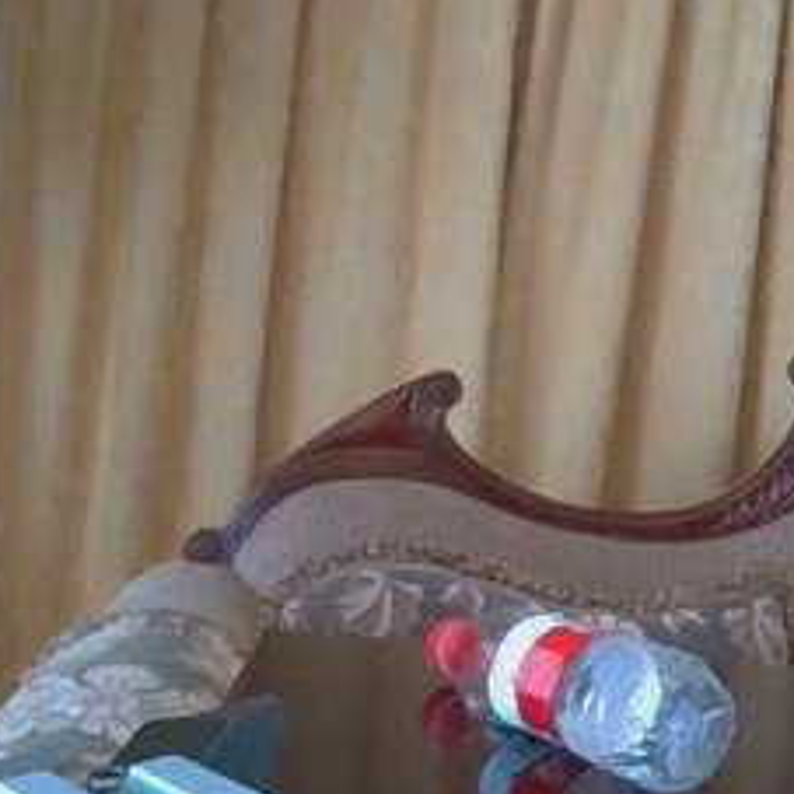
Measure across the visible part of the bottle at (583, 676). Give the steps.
Real size ≈ 6.1 cm
Opposite edges: (554, 743), (604, 632)
Size in the image = √((604 - 554)² + (743 - 632)²) = 122 px
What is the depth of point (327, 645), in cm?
82.8
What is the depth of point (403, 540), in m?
1.823
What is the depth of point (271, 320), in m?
2.512
